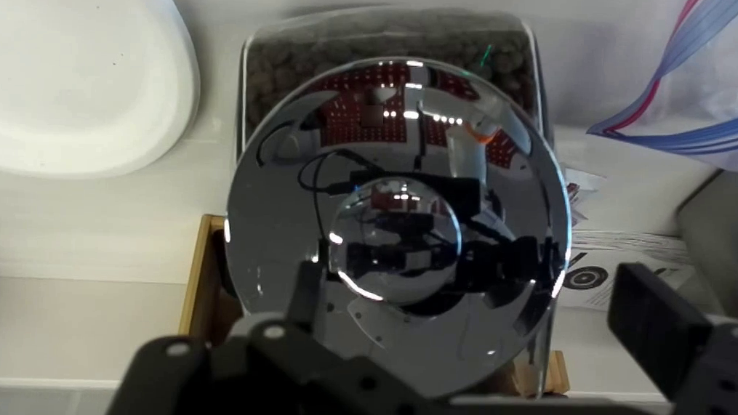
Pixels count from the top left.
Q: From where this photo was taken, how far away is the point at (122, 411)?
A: about 88 millimeters
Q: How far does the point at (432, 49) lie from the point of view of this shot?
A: about 240 millimeters
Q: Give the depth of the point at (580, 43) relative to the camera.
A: about 313 millimeters
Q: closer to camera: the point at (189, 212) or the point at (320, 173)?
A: the point at (320, 173)
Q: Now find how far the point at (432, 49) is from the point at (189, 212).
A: about 278 millimeters
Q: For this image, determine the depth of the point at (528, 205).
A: about 202 millimeters
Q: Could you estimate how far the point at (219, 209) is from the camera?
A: about 437 millimeters
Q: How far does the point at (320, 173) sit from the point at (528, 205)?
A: about 79 millimeters
